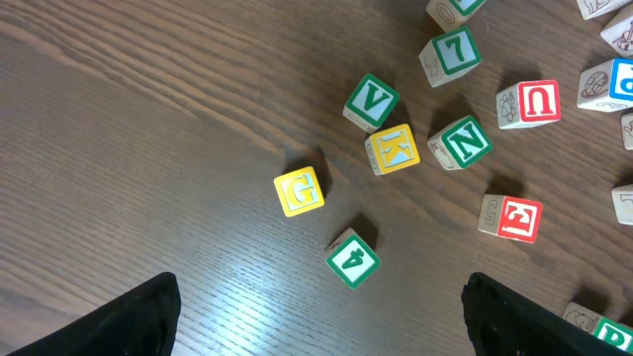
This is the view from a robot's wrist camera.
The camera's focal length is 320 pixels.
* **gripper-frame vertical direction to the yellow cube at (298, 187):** down
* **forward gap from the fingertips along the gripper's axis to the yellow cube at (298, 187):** 13.5 cm
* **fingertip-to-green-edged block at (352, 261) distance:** 14.1 cm
